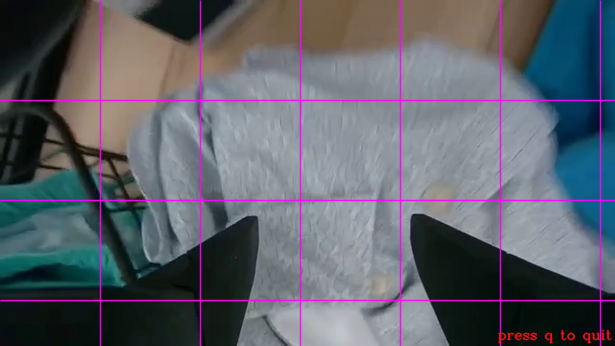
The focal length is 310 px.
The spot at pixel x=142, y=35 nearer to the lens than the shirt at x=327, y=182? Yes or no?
No
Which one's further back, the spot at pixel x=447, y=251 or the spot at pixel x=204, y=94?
The spot at pixel x=204, y=94
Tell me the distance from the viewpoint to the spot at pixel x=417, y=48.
Roughly 15.9cm
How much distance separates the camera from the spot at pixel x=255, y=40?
Roughly 24.2cm
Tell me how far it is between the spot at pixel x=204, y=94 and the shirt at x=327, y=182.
Roughly 7.7cm
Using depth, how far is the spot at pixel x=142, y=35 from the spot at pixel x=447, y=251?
Roughly 28.4cm
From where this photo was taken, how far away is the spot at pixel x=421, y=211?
Roughly 15.2cm
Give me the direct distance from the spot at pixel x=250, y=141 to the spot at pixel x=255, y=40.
Roughly 13.0cm
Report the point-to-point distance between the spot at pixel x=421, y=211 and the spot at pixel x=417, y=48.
Roughly 8.3cm
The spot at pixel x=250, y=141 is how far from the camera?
Roughly 14.9cm
